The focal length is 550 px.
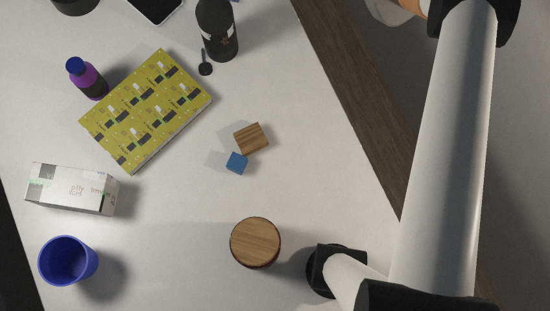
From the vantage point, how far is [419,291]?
1.021 feet

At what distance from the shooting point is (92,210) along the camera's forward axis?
86.9 cm

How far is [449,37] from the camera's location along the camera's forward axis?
49.8cm

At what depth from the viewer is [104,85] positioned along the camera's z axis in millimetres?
972

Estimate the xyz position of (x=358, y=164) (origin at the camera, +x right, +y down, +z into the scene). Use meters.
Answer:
(0.145, 0.016, 0.964)

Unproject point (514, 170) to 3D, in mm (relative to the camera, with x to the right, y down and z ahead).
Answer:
(530, 34, 1224)

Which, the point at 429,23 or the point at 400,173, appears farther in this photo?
the point at 400,173

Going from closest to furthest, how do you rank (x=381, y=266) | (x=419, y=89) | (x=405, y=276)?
(x=405, y=276), (x=381, y=266), (x=419, y=89)

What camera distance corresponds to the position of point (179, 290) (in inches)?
36.05

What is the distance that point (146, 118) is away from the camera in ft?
3.147

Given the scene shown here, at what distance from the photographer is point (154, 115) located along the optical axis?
961 mm

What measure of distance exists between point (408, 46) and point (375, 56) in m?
0.291

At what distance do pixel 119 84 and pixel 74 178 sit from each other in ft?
0.630

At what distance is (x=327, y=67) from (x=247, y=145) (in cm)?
91.1

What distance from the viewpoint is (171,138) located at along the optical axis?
0.973 meters

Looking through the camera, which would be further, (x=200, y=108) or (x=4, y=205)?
(x=4, y=205)

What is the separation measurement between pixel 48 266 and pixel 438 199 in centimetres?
69.8
